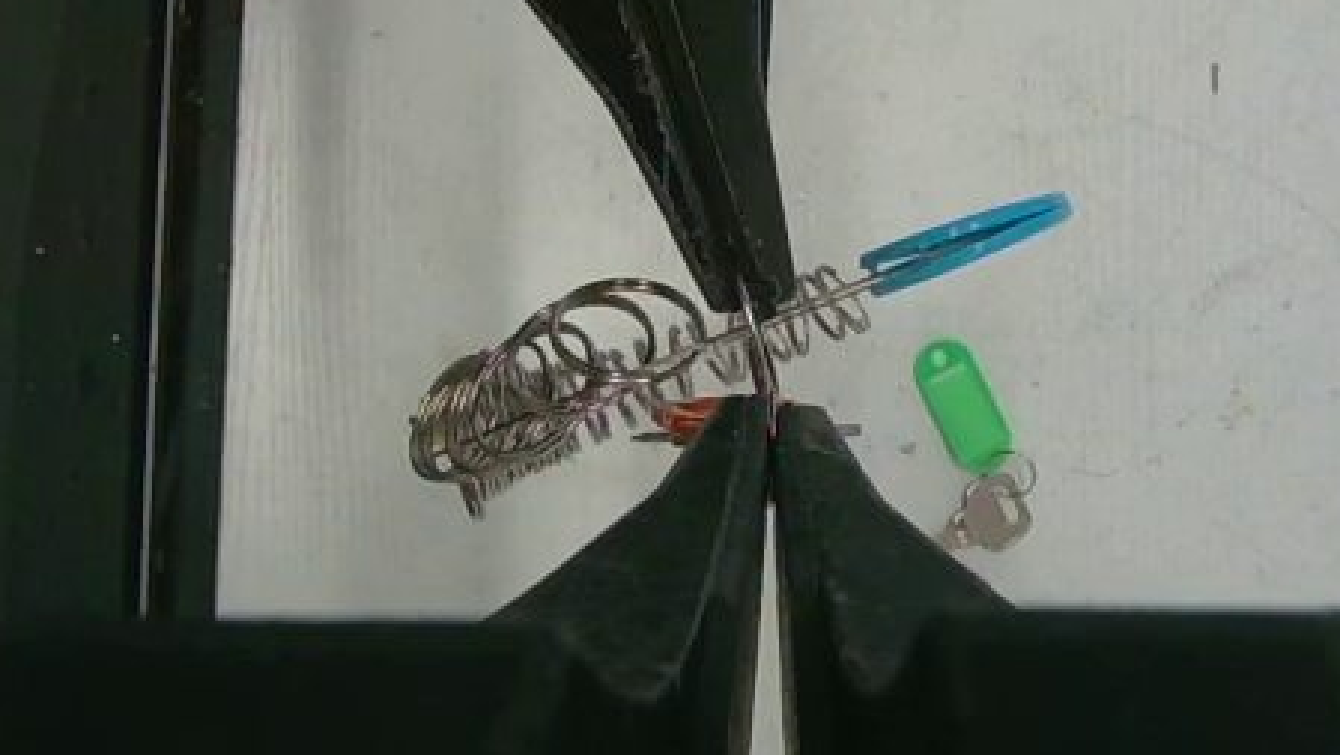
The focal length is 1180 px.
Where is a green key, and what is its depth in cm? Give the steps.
Position in the image: (956, 392)
Edge pixels: (932, 343), (993, 466)
Apparent span = √((993 − 932)² + (466 − 343)²) = 137 px
Real span ≈ 4.8 cm
Depth = focal length × real span / apparent span = 1180 × 4.8 / 137 = 41.3 cm
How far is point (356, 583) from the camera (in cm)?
36.5
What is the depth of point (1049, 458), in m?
0.418
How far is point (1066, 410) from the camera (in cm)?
42.1
